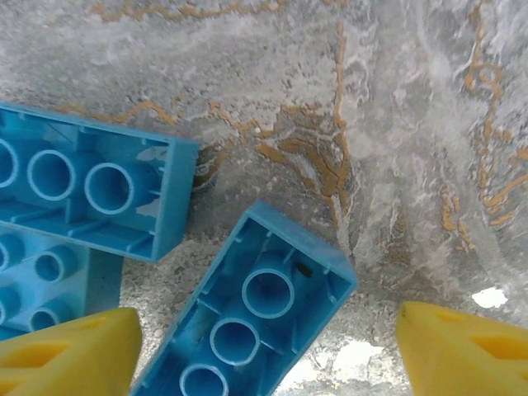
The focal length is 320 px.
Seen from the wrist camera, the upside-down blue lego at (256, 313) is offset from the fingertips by 3 mm to the left.
